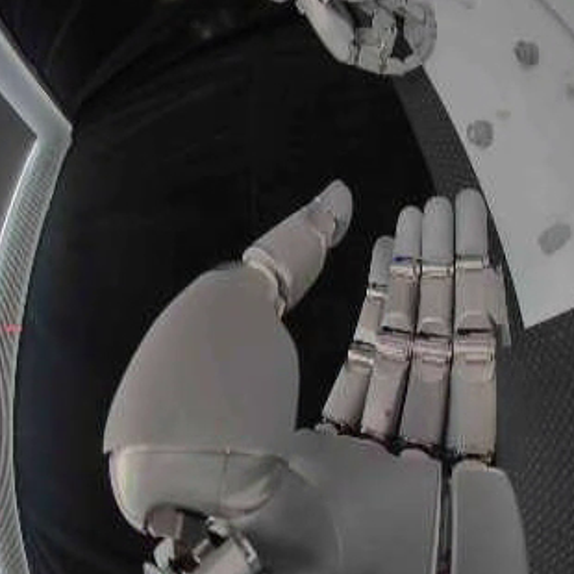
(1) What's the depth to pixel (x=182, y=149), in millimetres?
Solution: around 954 mm
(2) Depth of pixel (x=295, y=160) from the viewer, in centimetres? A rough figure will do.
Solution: around 80 cm
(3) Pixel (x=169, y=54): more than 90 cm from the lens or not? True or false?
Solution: true
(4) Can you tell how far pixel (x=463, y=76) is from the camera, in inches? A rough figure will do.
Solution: around 8 in
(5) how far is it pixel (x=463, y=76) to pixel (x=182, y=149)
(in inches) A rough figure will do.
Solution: around 40 in
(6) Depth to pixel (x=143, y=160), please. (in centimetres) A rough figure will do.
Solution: around 99 cm
